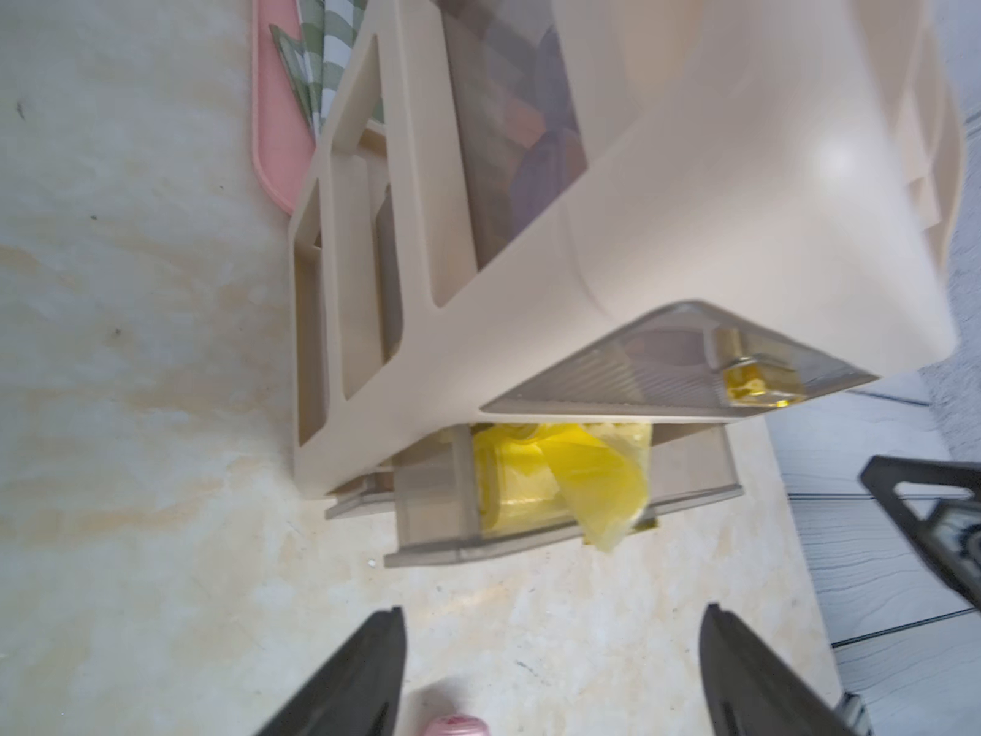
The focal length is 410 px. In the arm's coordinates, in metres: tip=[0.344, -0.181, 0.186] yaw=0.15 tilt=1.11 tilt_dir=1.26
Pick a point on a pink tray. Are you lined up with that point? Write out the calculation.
Pink tray: at (283, 144)
Where the gripper would land, going straight down: (315, 616)
Offset right in the image ≈ -0.079 m
Offset up in the image ≈ 0.252 m
Image right, in the arm's axes = (cos(yaw), sin(yaw)) = (cos(0.15), sin(0.15)) = (0.989, 0.149)
Image up, in the arm's axes = (-sin(yaw), cos(yaw)) = (-0.149, 0.989)
Move = offset right × image right + offset up × image up = -0.079 × (0.989, 0.149) + 0.252 × (-0.149, 0.989) = (-0.116, 0.237) m
Target = tip + move = (0.344, -0.181) + (-0.116, 0.237) = (0.228, 0.056) m
Length of the move = √((-0.116)² + 0.237²) = 0.264 m
Lined up (within 0.02 m)? 0.264 ≥ 0.02, so no
